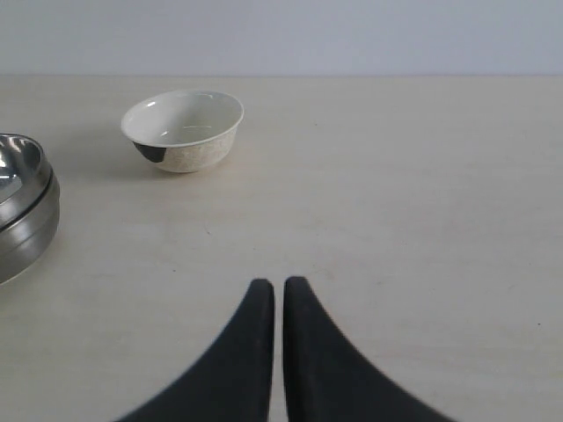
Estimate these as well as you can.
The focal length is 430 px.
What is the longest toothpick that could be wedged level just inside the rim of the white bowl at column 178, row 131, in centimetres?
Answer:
11.2 centimeters.
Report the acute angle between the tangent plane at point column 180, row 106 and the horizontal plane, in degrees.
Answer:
69°.
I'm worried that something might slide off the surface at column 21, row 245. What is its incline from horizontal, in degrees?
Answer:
81°.
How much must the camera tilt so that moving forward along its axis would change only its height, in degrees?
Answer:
50°.
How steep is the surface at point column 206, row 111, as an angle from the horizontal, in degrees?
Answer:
67°.
